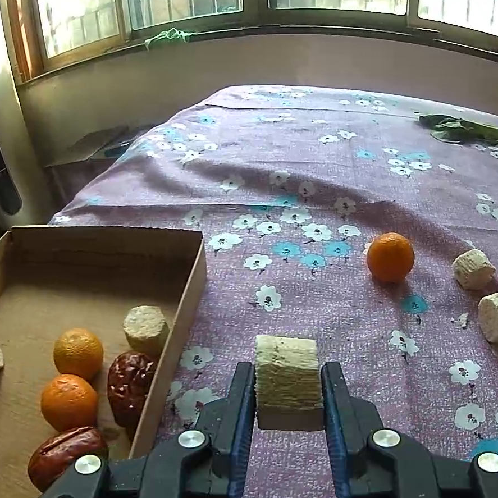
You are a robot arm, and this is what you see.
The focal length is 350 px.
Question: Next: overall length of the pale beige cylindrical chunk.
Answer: 3cm.

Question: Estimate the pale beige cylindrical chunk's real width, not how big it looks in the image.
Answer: 2cm.

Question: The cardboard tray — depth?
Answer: 19cm.

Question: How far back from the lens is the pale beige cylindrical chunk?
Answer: 11cm.

